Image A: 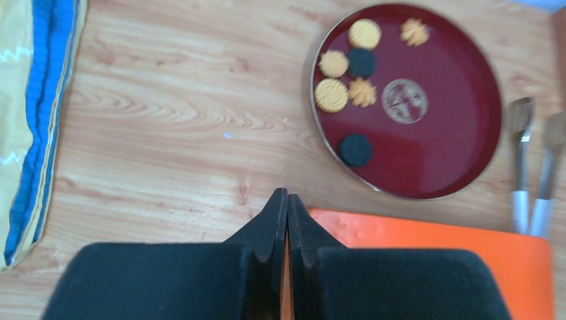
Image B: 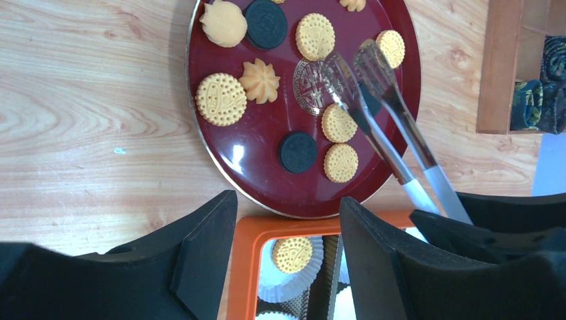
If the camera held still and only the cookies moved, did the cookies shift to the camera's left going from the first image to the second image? yes
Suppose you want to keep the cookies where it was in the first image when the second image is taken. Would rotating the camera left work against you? no
